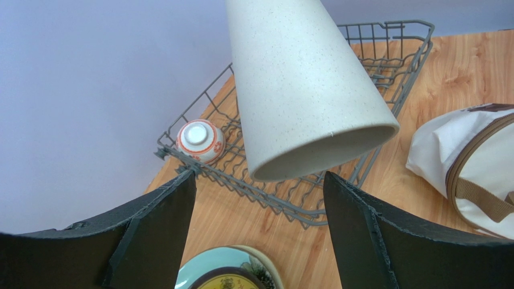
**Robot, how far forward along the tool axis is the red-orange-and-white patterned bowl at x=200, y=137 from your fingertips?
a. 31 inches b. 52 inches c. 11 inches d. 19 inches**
c.

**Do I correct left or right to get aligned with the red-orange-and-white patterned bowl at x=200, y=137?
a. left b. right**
a.

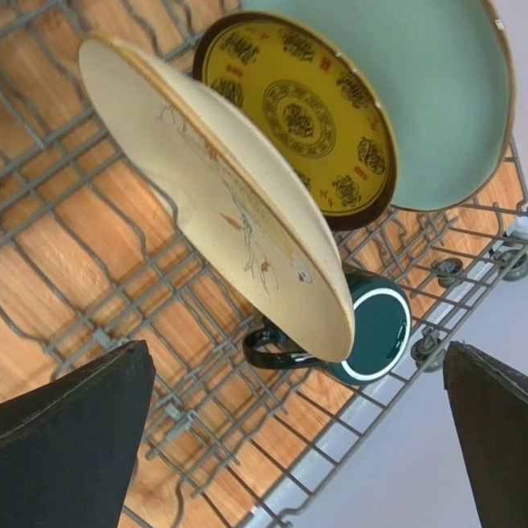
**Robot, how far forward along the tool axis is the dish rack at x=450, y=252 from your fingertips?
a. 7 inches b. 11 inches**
b.

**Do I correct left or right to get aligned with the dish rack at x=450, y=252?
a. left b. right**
b.

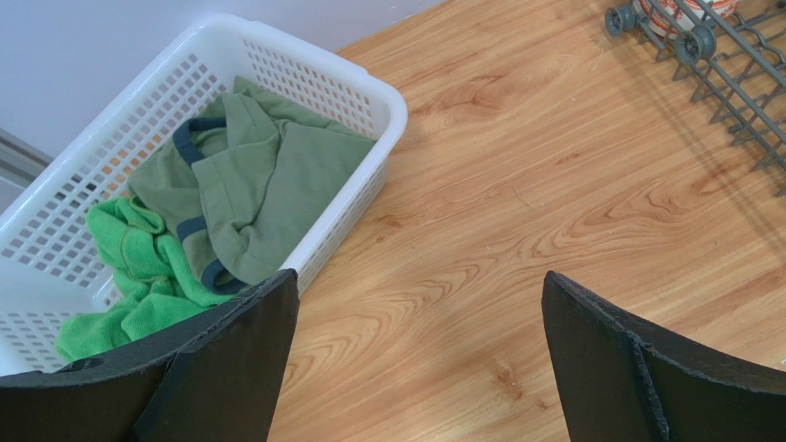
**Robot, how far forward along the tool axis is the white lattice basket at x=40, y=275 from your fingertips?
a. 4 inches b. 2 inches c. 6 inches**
c.

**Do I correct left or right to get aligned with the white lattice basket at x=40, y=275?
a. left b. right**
a.

